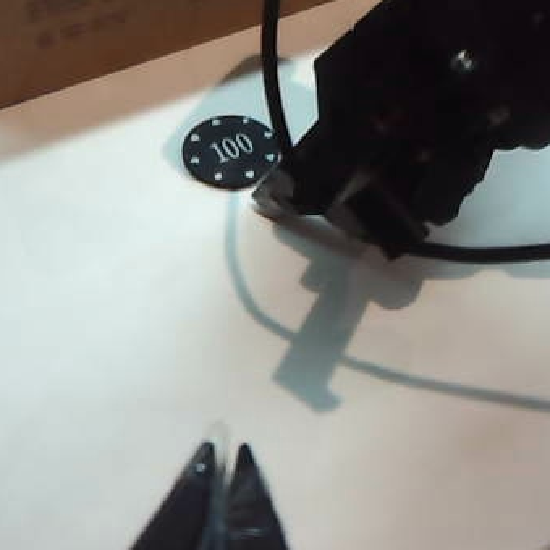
<question>what's the forward distance to the black chip @ (232,149) from the fingertips along the approach axis
A. 19.8 cm B. 39.1 cm</question>
<answer>A</answer>
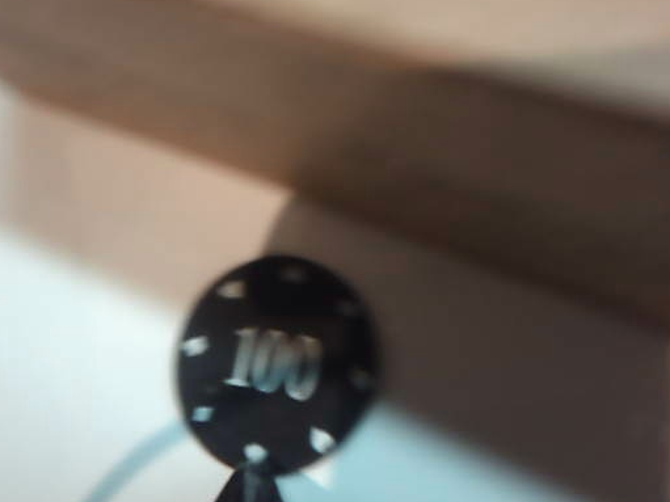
<question>what's the forward distance to the black chip @ (277,346) from the fingertips along the approach axis
(Unit: cm)</question>
<answer>1.4 cm.</answer>
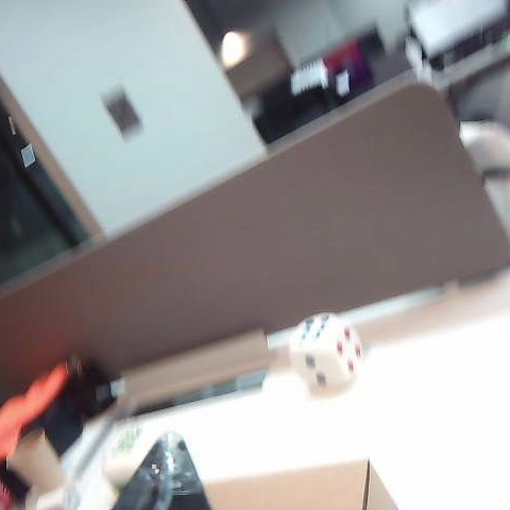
<question>what's the forward distance to the box @ (352,486) from the fingertips along the approach axis
A. 20.7 cm B. 14.3 cm C. 9.9 cm</question>
<answer>A</answer>
